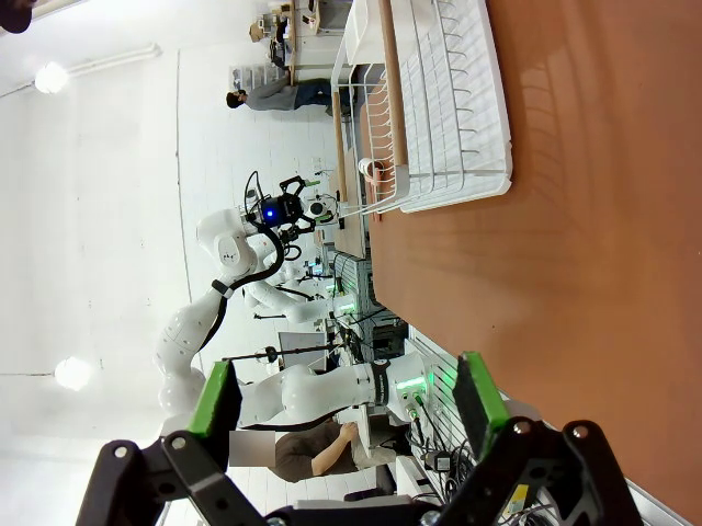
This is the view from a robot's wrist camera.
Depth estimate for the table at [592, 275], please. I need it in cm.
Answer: Around 33cm.
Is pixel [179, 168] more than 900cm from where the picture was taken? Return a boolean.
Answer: False
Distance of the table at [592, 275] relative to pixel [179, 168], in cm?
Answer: Somewhere around 433cm.
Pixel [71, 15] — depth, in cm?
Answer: Somewhere near 260cm.
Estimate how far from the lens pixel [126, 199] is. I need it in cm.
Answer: Somewhere near 386cm.
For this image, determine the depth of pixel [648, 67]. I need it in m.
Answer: The depth is 0.21m.
